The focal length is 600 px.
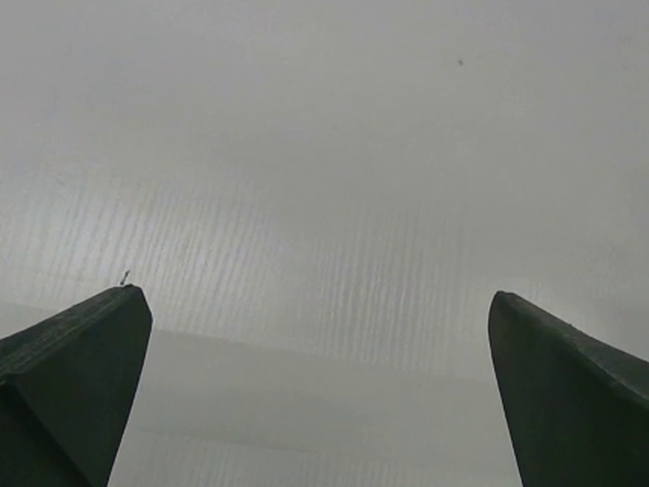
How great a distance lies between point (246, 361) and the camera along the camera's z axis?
29.9cm

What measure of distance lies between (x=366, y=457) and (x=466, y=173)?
170 millimetres

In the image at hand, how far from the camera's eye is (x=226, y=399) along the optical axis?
29.4 cm

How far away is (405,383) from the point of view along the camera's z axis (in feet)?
1.050

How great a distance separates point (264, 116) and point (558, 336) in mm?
244

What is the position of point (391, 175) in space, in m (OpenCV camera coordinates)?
(0.038, -0.039, 0.337)

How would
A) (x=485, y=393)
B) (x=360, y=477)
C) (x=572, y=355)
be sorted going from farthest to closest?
(x=485, y=393)
(x=360, y=477)
(x=572, y=355)

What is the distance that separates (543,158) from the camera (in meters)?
0.367

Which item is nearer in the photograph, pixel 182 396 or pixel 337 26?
pixel 182 396

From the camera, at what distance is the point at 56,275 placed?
0.282 meters

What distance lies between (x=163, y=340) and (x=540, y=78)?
27.9 centimetres

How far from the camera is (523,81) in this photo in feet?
1.221

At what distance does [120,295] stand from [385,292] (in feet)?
0.677

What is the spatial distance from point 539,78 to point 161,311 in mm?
271

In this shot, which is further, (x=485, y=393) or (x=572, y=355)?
(x=485, y=393)

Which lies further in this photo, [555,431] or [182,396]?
[182,396]

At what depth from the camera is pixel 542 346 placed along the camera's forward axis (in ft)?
0.360

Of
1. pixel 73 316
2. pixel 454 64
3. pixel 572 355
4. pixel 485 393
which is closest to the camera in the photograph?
pixel 572 355

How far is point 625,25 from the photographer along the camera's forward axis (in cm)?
40.4

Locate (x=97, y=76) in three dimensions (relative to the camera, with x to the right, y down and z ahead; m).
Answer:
(-0.116, -0.085, 0.303)

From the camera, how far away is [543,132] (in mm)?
370

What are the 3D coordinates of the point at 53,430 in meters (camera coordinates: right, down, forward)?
(-0.047, 0.032, 0.103)

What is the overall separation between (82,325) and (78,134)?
209 millimetres
